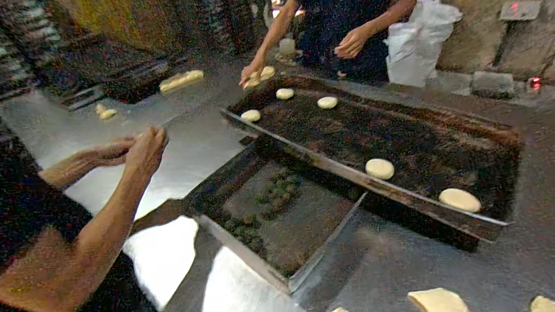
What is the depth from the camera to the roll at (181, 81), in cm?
150.0
